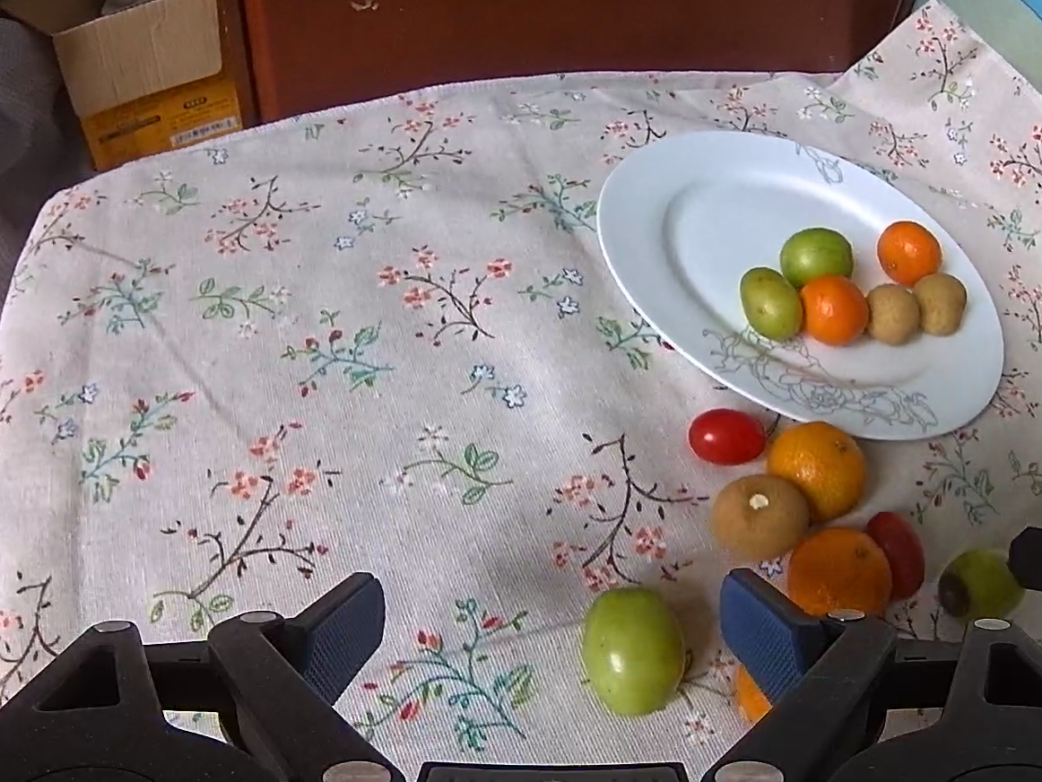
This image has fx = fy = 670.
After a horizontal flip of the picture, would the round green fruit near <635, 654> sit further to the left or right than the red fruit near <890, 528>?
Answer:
right
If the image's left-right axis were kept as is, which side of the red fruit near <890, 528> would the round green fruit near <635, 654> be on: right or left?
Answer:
left
